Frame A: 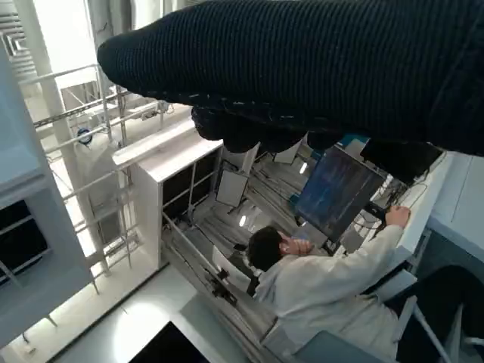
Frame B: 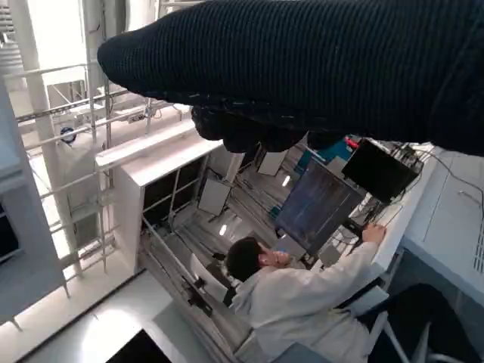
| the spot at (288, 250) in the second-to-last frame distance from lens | 1330 mm |
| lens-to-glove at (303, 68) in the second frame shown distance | 57 mm |
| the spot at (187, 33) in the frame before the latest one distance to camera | 70 mm |
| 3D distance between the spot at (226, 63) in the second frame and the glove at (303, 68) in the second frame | 16 mm |
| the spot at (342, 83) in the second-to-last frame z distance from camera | 59 mm |
